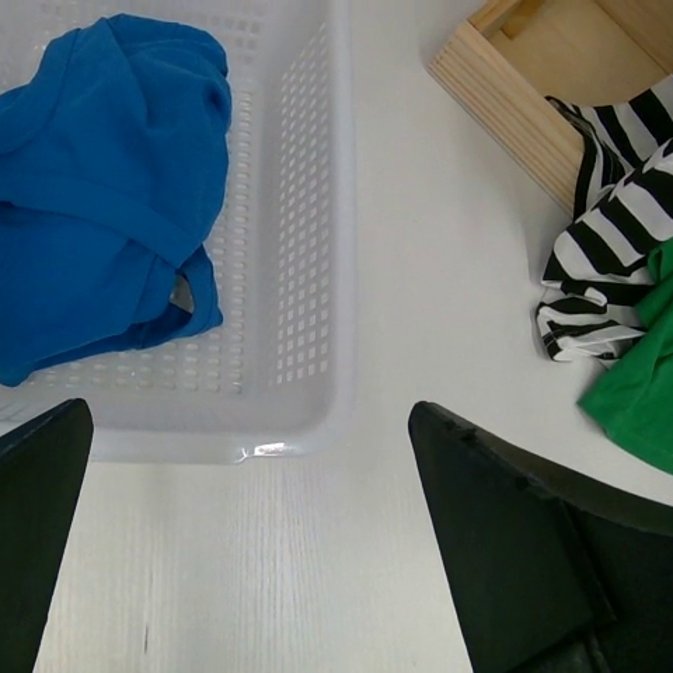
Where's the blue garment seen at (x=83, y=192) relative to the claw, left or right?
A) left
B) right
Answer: A
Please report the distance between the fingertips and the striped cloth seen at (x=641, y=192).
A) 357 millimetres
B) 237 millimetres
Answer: A
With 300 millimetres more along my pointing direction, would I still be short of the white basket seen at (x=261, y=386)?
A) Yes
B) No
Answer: B
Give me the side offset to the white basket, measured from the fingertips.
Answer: Right by 1 millimetre.
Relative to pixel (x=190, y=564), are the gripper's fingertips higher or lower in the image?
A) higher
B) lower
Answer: A
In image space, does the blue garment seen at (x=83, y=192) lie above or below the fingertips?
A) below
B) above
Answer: B
